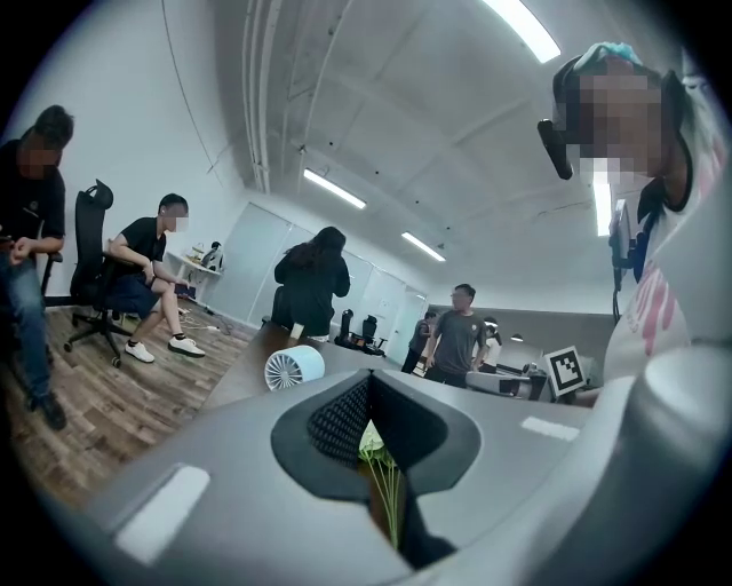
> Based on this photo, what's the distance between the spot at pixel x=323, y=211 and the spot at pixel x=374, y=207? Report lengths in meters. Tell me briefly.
Going straight from the spot at pixel x=323, y=211 to the spot at pixel x=374, y=207 covers 1.26m.
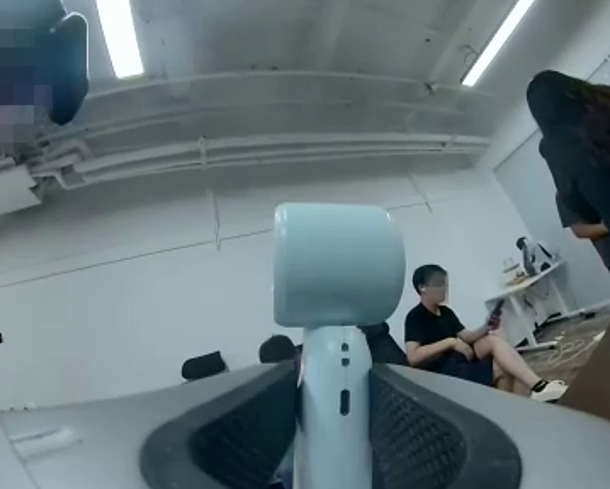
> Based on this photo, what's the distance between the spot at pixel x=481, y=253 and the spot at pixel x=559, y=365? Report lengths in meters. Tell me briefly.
Going straight from the spot at pixel x=481, y=253 to the spot at pixel x=559, y=365 covers 1.61m.
